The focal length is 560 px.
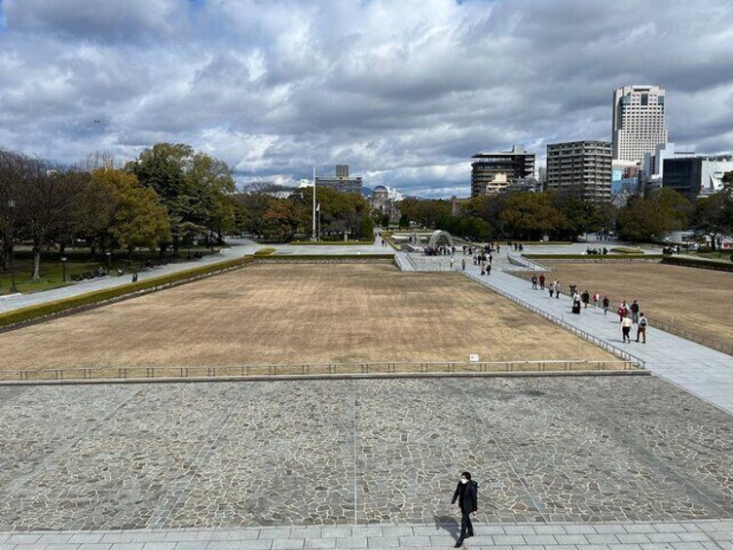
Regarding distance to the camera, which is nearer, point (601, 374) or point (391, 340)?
point (601, 374)

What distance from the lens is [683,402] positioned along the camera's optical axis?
57.4ft

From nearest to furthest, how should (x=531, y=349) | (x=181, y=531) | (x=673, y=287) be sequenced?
1. (x=181, y=531)
2. (x=531, y=349)
3. (x=673, y=287)

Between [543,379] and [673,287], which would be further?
[673,287]

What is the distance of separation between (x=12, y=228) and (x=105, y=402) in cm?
3891

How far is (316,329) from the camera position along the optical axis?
29.7 m

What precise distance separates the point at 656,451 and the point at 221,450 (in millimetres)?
11000

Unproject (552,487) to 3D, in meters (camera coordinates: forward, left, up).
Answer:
(12.23, -4.09, -4.67)

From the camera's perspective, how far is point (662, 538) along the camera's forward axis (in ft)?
33.8

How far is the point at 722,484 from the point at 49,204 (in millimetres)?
54055

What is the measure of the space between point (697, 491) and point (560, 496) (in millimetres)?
3044

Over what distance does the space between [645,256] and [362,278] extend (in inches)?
1620

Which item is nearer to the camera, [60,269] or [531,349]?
[531,349]

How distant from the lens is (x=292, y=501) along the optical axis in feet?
38.4

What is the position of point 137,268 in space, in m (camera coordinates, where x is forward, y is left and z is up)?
(62.64, 25.49, 0.75)

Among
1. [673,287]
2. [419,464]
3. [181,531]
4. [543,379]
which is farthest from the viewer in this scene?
[673,287]

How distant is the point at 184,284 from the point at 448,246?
3967cm

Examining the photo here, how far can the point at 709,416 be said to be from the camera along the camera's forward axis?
16.3 meters

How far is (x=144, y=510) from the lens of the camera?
37.4 feet

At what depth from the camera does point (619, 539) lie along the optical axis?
10282 millimetres

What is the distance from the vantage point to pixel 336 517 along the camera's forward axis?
11.1 metres

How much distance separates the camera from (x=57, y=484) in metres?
12.6

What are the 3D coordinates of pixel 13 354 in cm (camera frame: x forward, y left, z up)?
(2472, 1549, -350)
